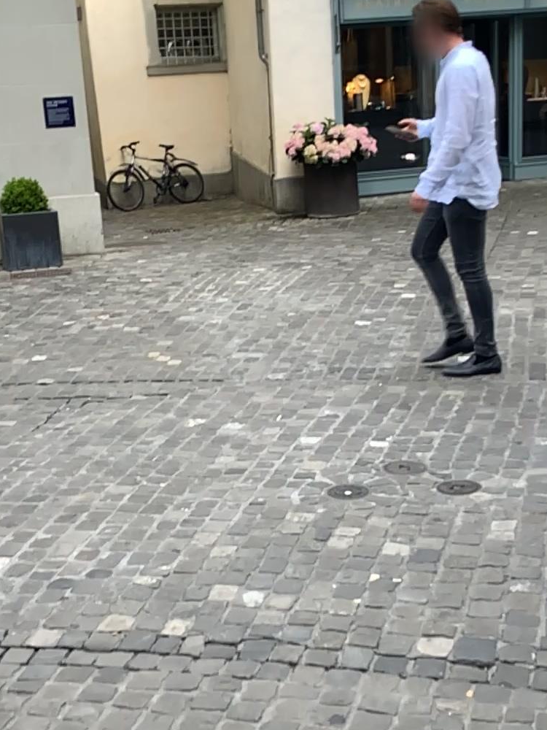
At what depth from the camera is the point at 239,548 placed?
13.3 feet

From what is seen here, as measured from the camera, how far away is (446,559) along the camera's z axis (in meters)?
3.85

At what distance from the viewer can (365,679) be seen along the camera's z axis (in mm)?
3171

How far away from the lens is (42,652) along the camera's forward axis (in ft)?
11.2

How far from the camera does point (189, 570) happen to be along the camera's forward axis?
392 centimetres

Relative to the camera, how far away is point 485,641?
3320 millimetres

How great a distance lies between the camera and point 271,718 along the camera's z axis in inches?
118

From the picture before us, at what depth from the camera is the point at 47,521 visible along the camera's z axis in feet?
14.4

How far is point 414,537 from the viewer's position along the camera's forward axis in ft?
13.3
